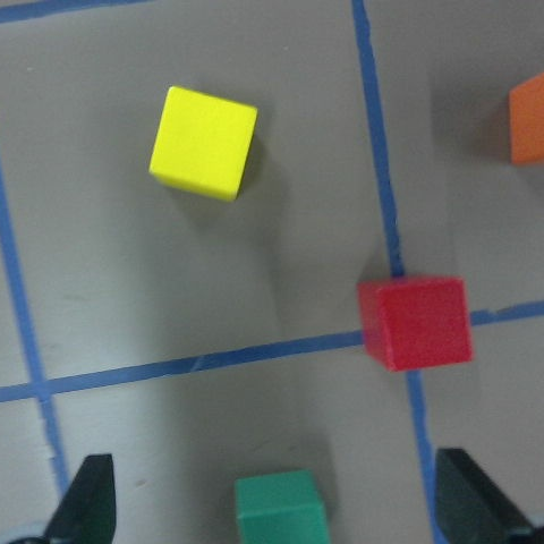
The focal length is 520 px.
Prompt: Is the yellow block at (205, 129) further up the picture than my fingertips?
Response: Yes.

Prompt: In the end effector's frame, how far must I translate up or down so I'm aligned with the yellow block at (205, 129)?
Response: Up 0.124 meters.

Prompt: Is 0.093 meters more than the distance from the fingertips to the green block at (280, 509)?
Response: No.

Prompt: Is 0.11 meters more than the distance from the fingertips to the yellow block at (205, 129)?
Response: No.

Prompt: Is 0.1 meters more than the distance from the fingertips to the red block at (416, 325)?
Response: No.

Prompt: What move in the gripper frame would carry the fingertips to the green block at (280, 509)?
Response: Right 0.018 meters, down 0.101 meters and forward 0.147 meters.

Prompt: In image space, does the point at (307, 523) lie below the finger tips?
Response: Yes.

